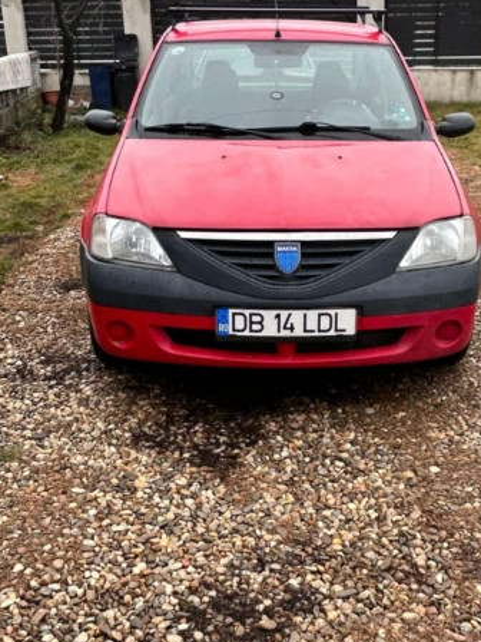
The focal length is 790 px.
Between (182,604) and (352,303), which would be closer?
(182,604)

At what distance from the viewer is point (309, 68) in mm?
4463

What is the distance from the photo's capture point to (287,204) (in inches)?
130

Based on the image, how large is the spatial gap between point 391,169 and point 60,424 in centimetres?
190

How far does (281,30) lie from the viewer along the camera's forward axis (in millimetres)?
4741

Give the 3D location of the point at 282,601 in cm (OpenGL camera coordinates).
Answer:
(13, -87, -244)

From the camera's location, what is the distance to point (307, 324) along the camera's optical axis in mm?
3187

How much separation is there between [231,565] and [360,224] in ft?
4.85

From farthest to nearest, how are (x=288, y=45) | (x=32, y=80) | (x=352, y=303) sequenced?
1. (x=32, y=80)
2. (x=288, y=45)
3. (x=352, y=303)

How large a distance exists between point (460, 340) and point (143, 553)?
1665mm

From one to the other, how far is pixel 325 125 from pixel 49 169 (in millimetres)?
6586

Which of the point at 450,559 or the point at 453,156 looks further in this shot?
the point at 453,156

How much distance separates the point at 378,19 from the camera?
559 cm

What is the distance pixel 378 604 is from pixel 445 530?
1.51 feet

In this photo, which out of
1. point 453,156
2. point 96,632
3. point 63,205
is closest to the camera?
point 96,632

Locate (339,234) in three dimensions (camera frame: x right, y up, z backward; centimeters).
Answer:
(41, 36, -323)

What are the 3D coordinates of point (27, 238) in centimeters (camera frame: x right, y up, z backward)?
(-182, 71, -689)

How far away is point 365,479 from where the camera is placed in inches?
120

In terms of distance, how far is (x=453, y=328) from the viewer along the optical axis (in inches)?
134

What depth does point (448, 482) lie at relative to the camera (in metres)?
3.02

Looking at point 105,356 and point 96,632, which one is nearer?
point 96,632

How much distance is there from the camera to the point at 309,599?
244 centimetres

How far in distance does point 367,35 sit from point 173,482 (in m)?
3.16
